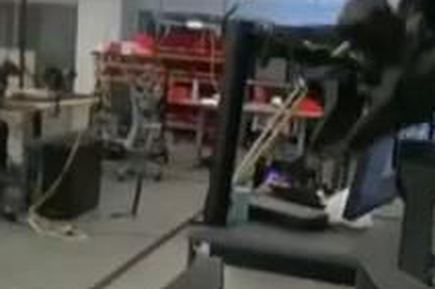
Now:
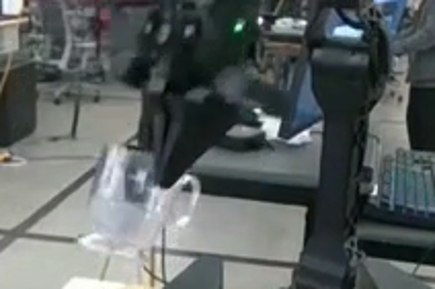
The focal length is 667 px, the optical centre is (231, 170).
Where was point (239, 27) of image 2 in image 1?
moved
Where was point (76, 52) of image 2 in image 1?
[142, 132]
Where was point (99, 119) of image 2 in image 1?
[159, 198]
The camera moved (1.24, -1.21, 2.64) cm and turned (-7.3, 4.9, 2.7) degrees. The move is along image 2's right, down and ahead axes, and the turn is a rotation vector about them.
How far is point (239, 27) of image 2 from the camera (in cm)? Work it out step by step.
In image 1: it moved, so can't triangulate
Depth ≈ 48.0 cm
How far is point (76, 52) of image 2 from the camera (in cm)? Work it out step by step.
In image 1: (142, 132)
Lens distortion: small
Corrected for the turn = (142, 132) rotated by (7.3, -4.9, -2.7) degrees = (77, 50)
Disparity in y = 50 - 52 = -2 px, too small to triangulate
Depth ≈ 526.9 cm
